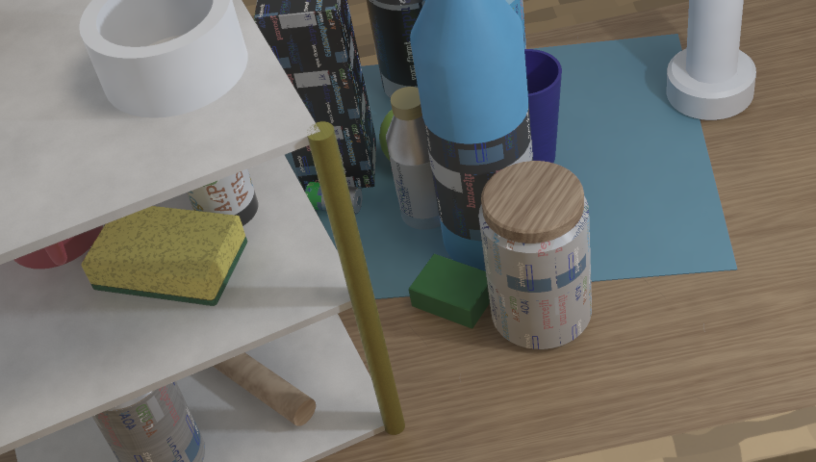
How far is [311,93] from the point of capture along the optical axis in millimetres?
1044

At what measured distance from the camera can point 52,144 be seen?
0.73 meters

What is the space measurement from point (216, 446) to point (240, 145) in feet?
1.07

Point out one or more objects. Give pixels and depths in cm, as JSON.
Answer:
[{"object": "sponge", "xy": [166, 255], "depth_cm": 82.9}, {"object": "jar", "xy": [537, 253], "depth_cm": 87.4}]

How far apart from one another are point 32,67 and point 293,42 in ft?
0.89

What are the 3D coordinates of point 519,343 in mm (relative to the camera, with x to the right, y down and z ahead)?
(93, 94, 963)

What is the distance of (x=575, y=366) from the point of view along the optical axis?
3.124 feet

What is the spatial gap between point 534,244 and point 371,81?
1.411 ft

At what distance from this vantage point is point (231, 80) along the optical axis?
2.434 feet

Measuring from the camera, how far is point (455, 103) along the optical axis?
2.938 feet

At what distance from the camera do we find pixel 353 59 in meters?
1.06

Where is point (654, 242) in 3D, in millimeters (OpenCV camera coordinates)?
(221, 10, 1032)

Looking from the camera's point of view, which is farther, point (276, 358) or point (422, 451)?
point (276, 358)

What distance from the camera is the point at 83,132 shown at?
2.408 feet

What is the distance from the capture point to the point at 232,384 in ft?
3.20

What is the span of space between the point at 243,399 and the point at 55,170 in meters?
0.32

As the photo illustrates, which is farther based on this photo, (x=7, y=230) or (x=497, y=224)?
(x=497, y=224)

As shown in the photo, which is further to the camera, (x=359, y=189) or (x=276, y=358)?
(x=359, y=189)
